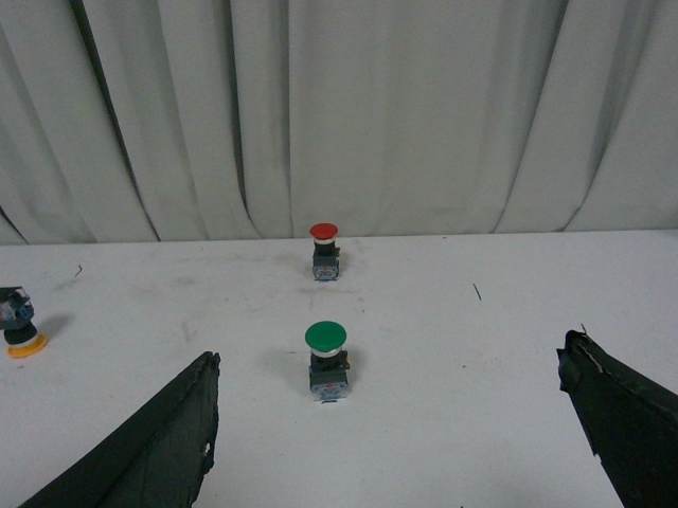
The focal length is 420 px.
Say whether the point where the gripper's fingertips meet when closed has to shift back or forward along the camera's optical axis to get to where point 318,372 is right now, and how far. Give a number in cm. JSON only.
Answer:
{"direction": "forward", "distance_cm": 29.2}

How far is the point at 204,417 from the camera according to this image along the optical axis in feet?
0.295

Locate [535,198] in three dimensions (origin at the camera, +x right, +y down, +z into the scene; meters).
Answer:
(0.301, -0.093, 0.644)

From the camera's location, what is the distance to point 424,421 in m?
0.388

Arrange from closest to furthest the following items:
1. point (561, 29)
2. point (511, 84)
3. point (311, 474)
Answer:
point (311, 474)
point (561, 29)
point (511, 84)

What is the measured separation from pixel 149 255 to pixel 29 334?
223 mm

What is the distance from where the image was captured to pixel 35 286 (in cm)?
60.5

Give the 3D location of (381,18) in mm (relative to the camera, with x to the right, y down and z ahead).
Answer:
(51, -290, 504)

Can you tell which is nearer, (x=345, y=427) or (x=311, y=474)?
(x=311, y=474)

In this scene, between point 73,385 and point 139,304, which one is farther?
point 139,304

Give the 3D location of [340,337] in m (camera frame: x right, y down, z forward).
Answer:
(0.001, 0.070, 0.380)

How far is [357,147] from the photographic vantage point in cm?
59.8

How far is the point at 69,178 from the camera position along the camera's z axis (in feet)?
2.044

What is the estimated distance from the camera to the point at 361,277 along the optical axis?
1.962 ft

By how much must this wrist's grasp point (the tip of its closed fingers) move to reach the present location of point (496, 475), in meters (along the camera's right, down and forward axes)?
(0.120, 0.155, 0.241)

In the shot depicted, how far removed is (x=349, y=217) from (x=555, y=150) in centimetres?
31.4

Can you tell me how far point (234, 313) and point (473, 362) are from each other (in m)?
0.293

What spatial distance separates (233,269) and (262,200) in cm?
11.5

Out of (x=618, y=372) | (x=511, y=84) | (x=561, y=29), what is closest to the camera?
(x=618, y=372)

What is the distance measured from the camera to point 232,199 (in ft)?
2.122

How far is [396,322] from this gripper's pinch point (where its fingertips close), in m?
0.421

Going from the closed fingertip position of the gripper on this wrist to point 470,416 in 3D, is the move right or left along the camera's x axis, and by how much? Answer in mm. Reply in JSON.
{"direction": "right", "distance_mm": 115}

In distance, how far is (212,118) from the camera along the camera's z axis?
1.837 feet

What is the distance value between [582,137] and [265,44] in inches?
17.44

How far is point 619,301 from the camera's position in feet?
1.764

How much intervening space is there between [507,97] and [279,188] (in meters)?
0.344

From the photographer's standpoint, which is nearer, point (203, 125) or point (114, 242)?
point (203, 125)
